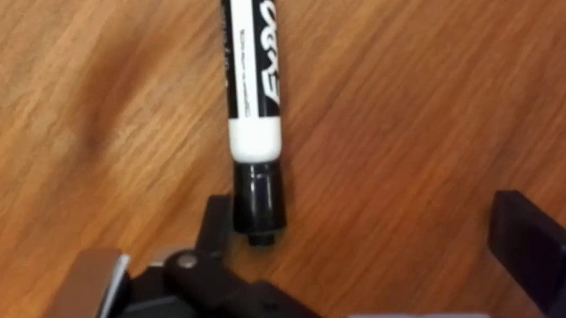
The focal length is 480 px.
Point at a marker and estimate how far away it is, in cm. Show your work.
Position in the image: (261, 129)
Edge pixels: (227, 82), (277, 79)
Size in pixels = √((277 - 227)² + (82 - 79)²) = 50 px
Actual size ≈ 1.6 cm
Depth = focal length × actual size / size in pixels = 480 × 1.6 / 50 = 15.4 cm
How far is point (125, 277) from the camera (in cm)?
10.8
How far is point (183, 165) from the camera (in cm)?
16.6
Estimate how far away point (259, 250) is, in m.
0.169
